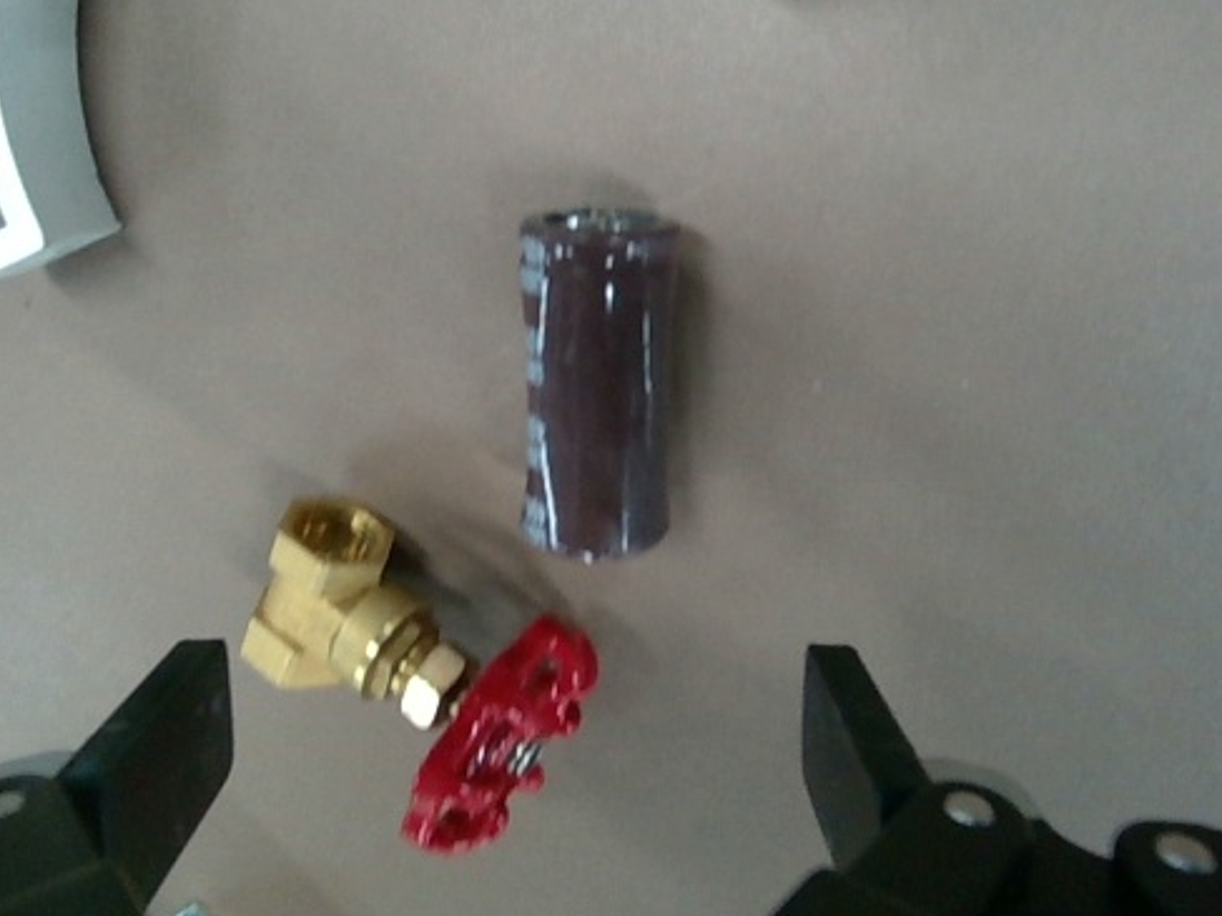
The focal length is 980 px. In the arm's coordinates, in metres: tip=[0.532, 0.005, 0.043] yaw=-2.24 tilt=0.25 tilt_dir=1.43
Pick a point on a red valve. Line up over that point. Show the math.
Red valve: pixel (523, 701)
Spot straight below the gripper: (552, 621)
Offset right in the image ≈ -0.003 m
Offset up in the image ≈ -0.010 m
Image right, in the arm's axes = (cos(yaw), sin(yaw)) = (cos(-2.24), sin(-2.24)) = (-0.620, -0.784)
Image up, in the arm's axes = (-sin(yaw), cos(yaw)) = (0.784, -0.620)
Move = offset right × image right + offset up × image up = -0.003 × (-0.620, -0.784) + (-0.010) × (0.784, -0.620) = (-0.006, 0.009) m
Target = tip + move = (0.532, 0.005) + (-0.006, 0.009) = (0.526, 0.014) m
Length of the move = √((-0.006)² + 0.009²) = 0.011 m
Lined up before moving (within 0.02 m)? 0.011 < 0.02, so yes
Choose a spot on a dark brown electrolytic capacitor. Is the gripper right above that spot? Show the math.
Dark brown electrolytic capacitor: pixel (595, 267)
Spot straight below the gripper: (552, 621)
Offset right in the image ≈ 0.010 m
Offset up in the image ≈ 0.071 m
Image right, in the arm's axes = (cos(yaw), sin(yaw)) = (cos(-2.24), sin(-2.24)) = (-0.620, -0.784)
Image up, in the arm's axes = (-sin(yaw), cos(yaw)) = (0.784, -0.620)
Move = offset right × image right + offset up × image up = 0.010 × (-0.620, -0.784) + 0.071 × (0.784, -0.620) = (0.049, -0.052) m
Target = tip + move = (0.532, 0.005) + (0.049, -0.052) = (0.581, -0.047) m
Length of the move = √(0.049² + (-0.052)²) = 0.071 m
Lined up (within 0.02 m)? 0.071 ≥ 0.02, so no
